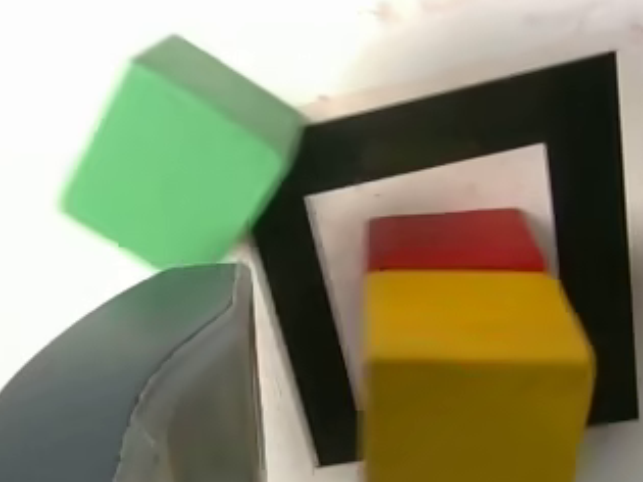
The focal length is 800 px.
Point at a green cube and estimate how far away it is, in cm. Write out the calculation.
Pixel: (188, 156)
Edges: (104, 114), (260, 208)
Apparent size = √((260 − 104)² + (208 − 114)²) = 182 px
True size ≈ 3.9 cm
Distance = focal length × true size ÷ apparent size = 800 × 3.9 ÷ 182 = 17.1 cm
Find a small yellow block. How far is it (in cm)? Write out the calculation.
Pixel: (478, 354)
Edges: (366, 398), (589, 401)
Apparent size = √((589 − 366)² + (401 − 398)²) = 223 px
True size ≈ 4.0 cm
Distance = focal length × true size ÷ apparent size = 800 × 4.0 ÷ 223 = 14.3 cm
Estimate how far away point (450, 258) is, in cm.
18.4
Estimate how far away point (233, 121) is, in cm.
16.8
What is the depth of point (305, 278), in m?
0.226
